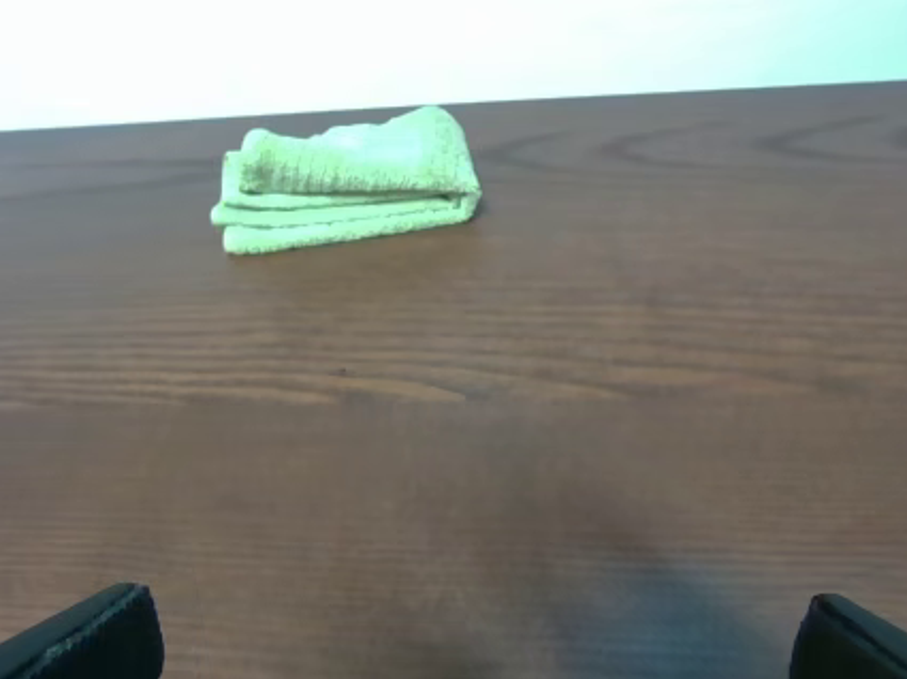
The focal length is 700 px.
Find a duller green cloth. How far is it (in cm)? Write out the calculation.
Position in the image: (363, 180)
Endpoints: (221, 196), (470, 160)
Apparent size = √((470 − 221)² + (196 − 160)²) = 252 px
True size ≈ 16.0 cm
Distance = focal length × true size / apparent size = 700 × 16.0 / 252 = 44.4 cm
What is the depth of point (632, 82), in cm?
59.1
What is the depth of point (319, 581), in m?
0.264
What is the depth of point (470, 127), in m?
0.549
